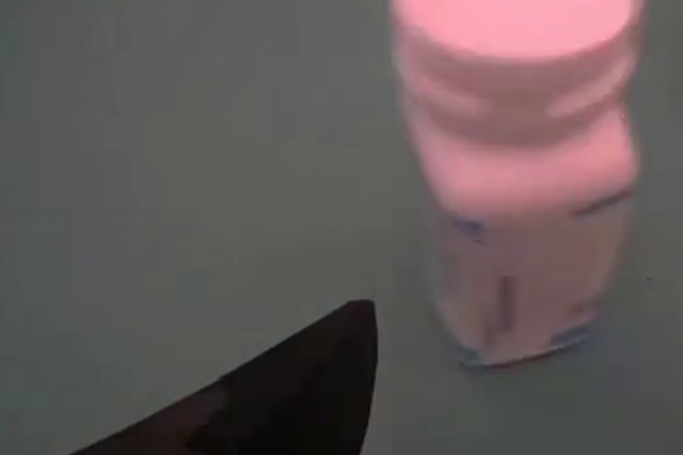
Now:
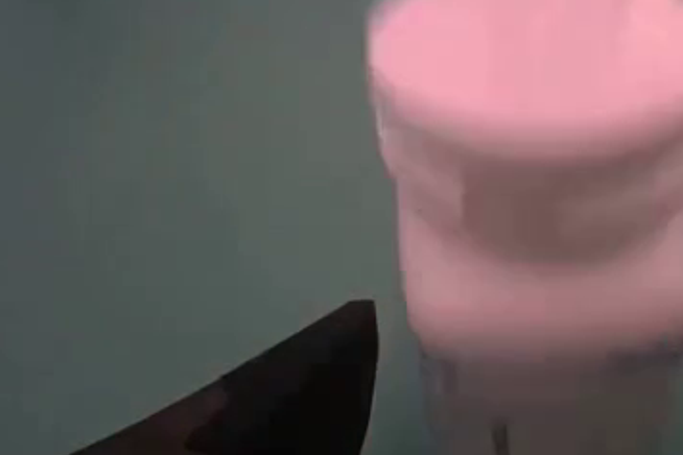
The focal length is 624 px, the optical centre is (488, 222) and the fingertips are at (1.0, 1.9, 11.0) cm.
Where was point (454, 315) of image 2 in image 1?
[472, 193]
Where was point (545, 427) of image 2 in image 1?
[536, 279]
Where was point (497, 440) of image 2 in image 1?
[502, 293]
